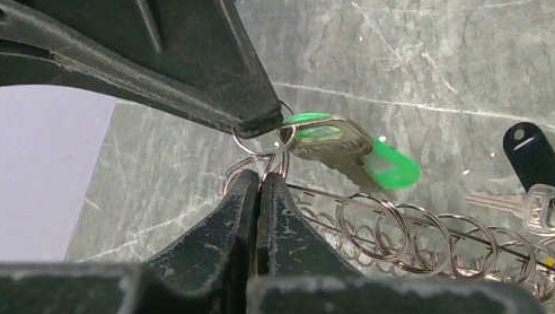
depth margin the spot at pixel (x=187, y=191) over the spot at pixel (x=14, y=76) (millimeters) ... 332
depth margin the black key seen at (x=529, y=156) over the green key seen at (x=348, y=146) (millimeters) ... 96
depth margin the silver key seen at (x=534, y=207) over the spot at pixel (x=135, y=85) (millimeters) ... 108
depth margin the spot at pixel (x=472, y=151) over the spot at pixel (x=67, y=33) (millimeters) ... 152
